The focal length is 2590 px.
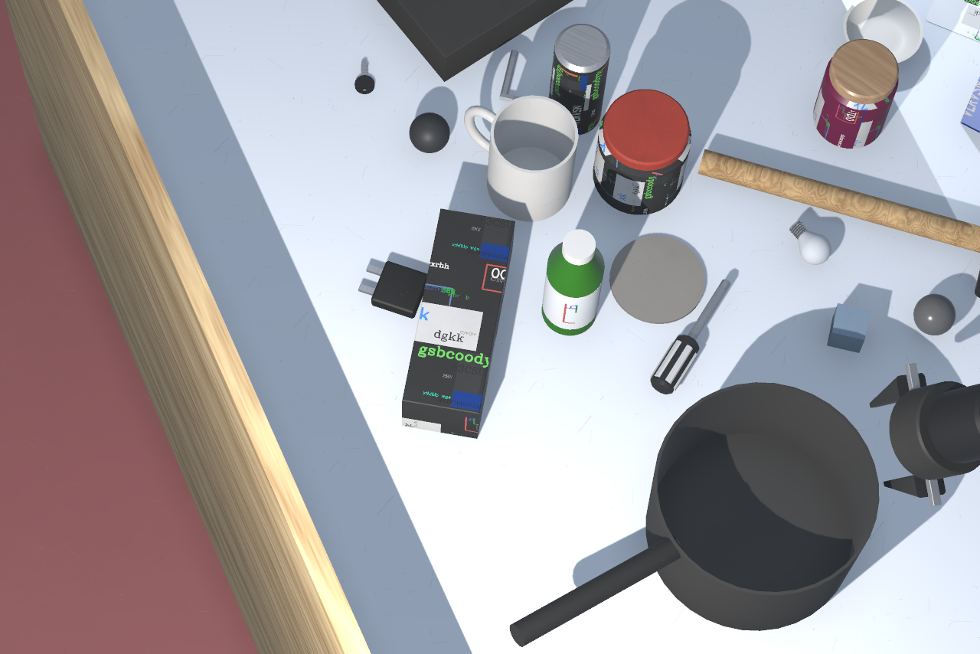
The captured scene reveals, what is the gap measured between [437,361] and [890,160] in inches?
20.21

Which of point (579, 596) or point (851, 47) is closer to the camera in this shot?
point (579, 596)

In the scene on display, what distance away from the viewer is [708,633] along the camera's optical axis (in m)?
2.349

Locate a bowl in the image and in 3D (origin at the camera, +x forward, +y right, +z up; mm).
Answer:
(886, 25), at (2607, 399, 303)

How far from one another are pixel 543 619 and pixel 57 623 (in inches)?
44.41

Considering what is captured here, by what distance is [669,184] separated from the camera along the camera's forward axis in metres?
2.468

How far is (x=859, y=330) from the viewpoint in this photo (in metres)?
2.441

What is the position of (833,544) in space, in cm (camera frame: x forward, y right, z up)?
(238.3, 31.6, -20.0)

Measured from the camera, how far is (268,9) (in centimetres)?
259.5

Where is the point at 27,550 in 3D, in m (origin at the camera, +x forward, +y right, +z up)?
(3.203, -0.573, -0.276)

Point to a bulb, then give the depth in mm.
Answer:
[811,244], 2478 mm

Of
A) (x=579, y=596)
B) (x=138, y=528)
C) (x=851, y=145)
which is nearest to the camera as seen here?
(x=579, y=596)

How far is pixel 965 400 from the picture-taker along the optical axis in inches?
85.82

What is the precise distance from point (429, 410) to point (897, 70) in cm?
55.8

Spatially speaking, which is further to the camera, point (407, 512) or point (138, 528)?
point (138, 528)

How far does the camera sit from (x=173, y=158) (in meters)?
2.524

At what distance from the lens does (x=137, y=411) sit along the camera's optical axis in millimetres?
3281

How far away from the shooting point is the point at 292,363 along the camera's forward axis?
244.2 centimetres

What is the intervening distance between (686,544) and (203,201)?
0.574m
